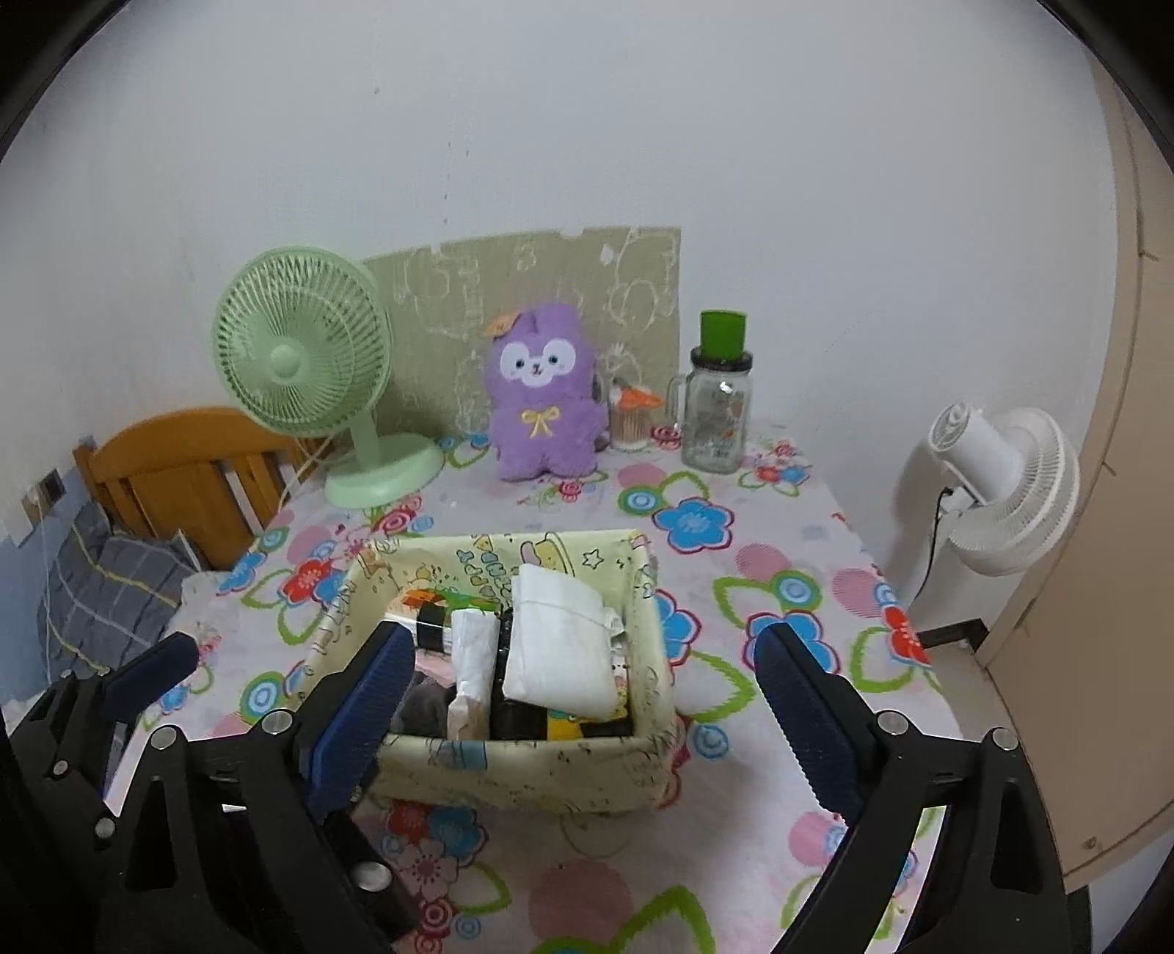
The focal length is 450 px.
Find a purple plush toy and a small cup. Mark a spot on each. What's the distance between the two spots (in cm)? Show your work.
Purple plush toy: pixel (544, 393), depth: about 50.4 cm
Small cup: pixel (632, 419), depth: about 55.6 cm
Gap across the image: about 10.7 cm
Depth gap = 55.6 - 50.4 = 5.2 cm
Distance = sqrt(gap across the image^2 + depth gap^2) = sqrt(10.7^2 + 5.2^2) = 11.9 cm
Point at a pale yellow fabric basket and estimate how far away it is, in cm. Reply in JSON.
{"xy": [514, 771], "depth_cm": 17.6}
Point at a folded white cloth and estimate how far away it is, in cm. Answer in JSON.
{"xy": [562, 646], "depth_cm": 24.0}
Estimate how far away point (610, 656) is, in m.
0.27
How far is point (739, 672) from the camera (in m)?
0.30
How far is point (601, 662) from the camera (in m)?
0.25
